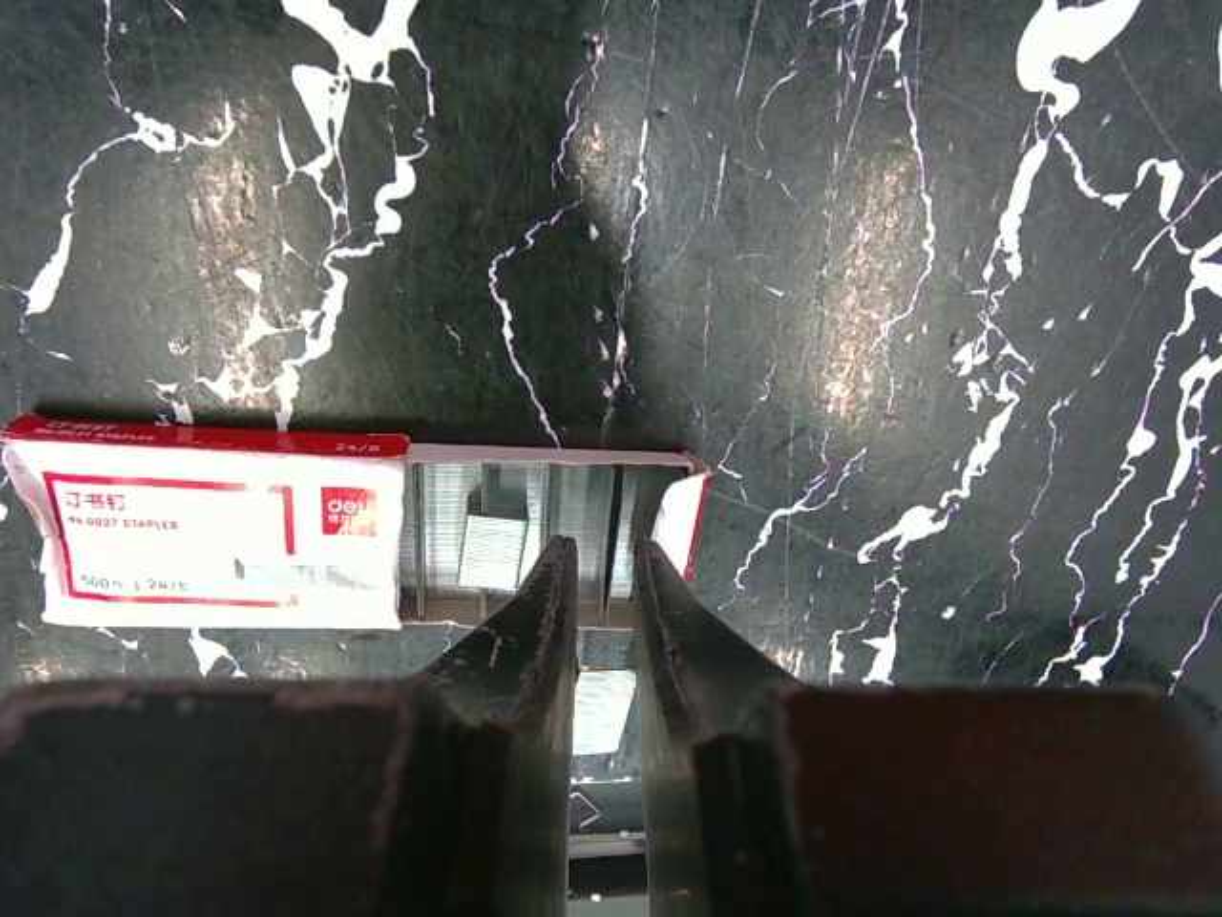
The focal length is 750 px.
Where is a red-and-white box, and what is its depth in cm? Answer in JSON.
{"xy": [176, 526], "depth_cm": 13.7}
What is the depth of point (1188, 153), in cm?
14.7
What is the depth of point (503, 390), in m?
0.15
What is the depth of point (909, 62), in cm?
13.3
